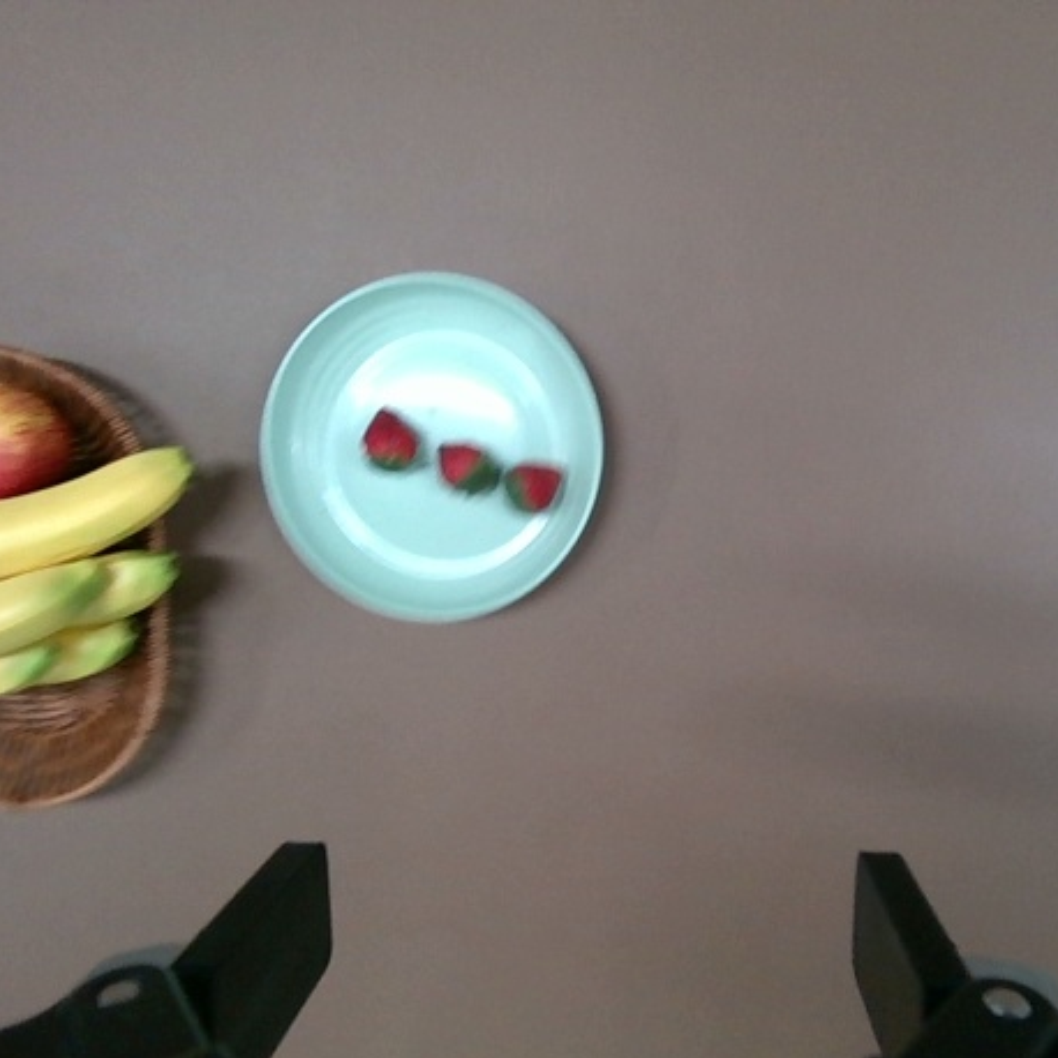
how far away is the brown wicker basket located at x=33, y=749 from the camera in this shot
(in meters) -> roughly 0.562 meters
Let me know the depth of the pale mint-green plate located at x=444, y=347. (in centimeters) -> roughly 52.8 centimeters
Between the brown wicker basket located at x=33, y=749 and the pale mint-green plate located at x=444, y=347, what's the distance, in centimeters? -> roughly 36.6 centimeters
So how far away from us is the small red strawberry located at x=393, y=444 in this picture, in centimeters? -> roughly 51.0 centimeters
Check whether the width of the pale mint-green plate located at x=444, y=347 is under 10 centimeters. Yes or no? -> no
